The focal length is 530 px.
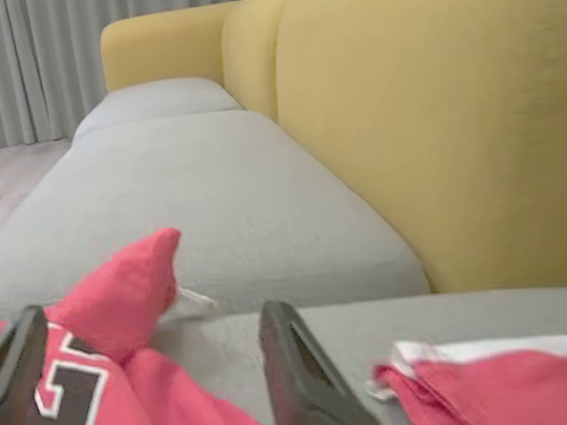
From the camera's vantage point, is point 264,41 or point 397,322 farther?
point 264,41

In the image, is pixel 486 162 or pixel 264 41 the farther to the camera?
pixel 264 41

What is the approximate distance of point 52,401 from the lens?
0.221 meters

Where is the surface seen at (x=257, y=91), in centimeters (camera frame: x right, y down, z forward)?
(-8.6, -36.5, 169.8)

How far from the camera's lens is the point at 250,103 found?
1811 mm

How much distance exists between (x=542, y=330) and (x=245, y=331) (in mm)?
196

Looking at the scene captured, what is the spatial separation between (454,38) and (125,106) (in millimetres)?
1505

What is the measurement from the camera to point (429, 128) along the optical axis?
0.652 metres

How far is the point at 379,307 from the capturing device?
443mm

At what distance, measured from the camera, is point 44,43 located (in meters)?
3.253

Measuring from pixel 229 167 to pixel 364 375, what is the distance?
593mm

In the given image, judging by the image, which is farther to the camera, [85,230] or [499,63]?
[85,230]

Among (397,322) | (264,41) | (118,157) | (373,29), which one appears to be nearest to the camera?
(397,322)

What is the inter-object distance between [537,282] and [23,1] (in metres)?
3.468

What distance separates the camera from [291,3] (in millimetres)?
1417

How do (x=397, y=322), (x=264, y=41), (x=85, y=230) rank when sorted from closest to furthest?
(x=397, y=322)
(x=85, y=230)
(x=264, y=41)

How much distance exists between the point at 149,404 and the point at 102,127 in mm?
1427

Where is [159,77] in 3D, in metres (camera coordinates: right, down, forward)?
(-0.614, -0.674, 2.670)

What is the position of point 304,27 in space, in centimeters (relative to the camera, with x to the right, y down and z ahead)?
(3.6, -38.9, 122.0)

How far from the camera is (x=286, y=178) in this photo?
0.819 m

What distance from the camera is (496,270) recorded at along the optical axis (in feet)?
1.904

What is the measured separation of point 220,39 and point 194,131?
1.561m

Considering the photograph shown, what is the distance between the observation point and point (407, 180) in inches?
27.72
